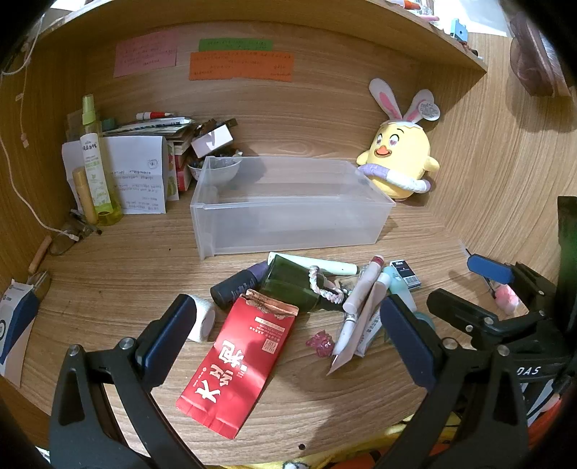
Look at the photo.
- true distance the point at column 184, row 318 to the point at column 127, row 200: 13.1 inches
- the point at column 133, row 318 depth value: 7.0 inches
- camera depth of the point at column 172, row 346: 2.9 inches
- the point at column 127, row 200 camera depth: 12.1 inches
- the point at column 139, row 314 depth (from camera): 7.2 inches
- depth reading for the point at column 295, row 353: 7.1 inches
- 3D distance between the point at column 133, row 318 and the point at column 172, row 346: 6.3 inches
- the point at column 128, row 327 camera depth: 6.6 inches
